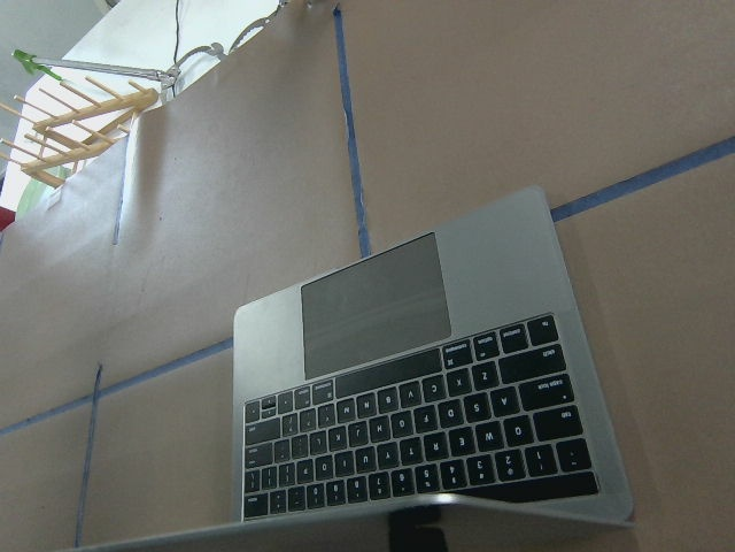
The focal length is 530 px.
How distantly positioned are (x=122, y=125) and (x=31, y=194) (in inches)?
14.39

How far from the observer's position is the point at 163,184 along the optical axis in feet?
2.297

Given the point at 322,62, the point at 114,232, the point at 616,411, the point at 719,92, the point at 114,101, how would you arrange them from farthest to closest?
1. the point at 114,101
2. the point at 114,232
3. the point at 322,62
4. the point at 719,92
5. the point at 616,411

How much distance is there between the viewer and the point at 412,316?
0.396 meters

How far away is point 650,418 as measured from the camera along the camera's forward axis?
0.292 m

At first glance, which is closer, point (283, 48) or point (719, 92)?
point (719, 92)

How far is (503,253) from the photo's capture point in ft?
1.212

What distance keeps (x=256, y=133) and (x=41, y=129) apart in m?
0.760

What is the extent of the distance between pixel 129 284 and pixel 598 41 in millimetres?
580

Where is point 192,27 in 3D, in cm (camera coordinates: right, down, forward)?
(-33.4, -46.7, 100.3)

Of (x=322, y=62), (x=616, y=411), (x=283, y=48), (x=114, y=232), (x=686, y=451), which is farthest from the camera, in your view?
(x=114, y=232)

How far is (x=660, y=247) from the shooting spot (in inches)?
12.46

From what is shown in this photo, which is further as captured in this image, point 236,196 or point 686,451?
point 236,196

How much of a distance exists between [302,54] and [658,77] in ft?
1.274

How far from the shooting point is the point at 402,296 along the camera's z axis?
0.408 metres

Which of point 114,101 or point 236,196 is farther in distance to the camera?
point 114,101

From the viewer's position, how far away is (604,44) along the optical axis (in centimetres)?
38.2

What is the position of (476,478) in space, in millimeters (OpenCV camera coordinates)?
(66, 127, 330)

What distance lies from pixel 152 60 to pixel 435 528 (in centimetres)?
114.1

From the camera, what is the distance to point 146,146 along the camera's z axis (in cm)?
76.5

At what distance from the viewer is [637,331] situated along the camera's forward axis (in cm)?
31.0

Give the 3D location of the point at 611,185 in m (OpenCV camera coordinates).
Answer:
(0.158, -0.058, 0.347)

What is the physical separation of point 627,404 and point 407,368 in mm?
146
